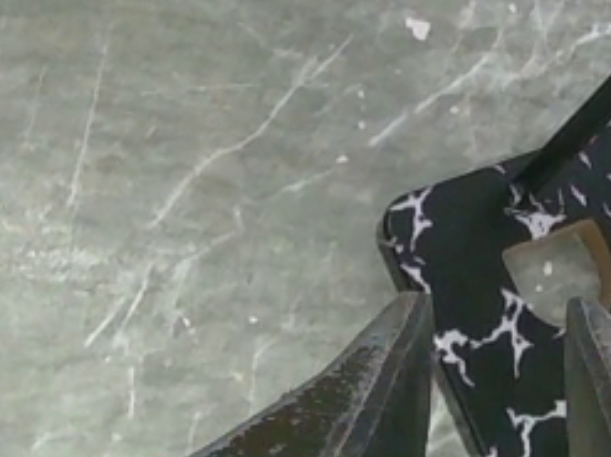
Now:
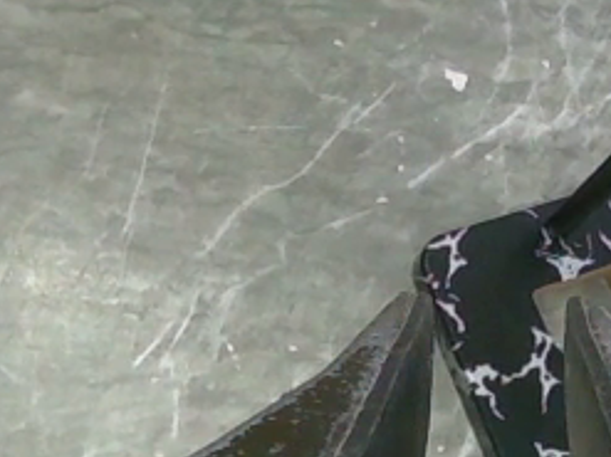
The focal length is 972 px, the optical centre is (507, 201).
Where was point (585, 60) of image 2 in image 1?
[554, 3]
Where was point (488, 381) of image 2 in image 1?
[457, 347]
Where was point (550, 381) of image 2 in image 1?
[522, 345]
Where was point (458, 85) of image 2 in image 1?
[420, 34]
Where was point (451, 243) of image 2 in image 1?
[415, 203]
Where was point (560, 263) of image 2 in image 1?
[530, 220]
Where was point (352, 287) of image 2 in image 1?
[313, 253]
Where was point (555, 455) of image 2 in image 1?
[528, 421]
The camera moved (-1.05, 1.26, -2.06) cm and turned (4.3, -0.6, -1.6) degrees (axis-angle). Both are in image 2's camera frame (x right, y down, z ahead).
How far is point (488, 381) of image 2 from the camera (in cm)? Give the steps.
In image 1: (457, 347)
Lens distortion: small
Without the rotation = (457, 347) rotated by (-4.3, 0.6, 1.6) degrees = (461, 421)
Disparity in y = 421 - 381 = 40 px
Pixels from centre = 421 - 201 = 220 px
Depth = (focal length · move down - pixels from centre · move ahead) / disparity = (972 · 1.26 - 220 · (-2.06)) / 40 = (1224.72 - (-453.2)) / 40 = 1677.92 / 40 = 41.9 cm
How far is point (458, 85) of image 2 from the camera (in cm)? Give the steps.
In image 1: (420, 34)
Lens distortion: small
Without the rotation = (420, 34) rotated by (-4.3, 0.6, 1.6) degrees = (435, 106)
Disparity in x = 435 - 458 = -23 px
Pixels from centre = 435 - 507 = -72 px
Depth = (focal length · move right - pixels from centre · move ahead) / disparity = (972 · (-1.05) - (-72) · (-2.06)) / (-23) = (-1020.6 - 148.32) / (-23) = -1168.92 / (-23) = 50.8 cm
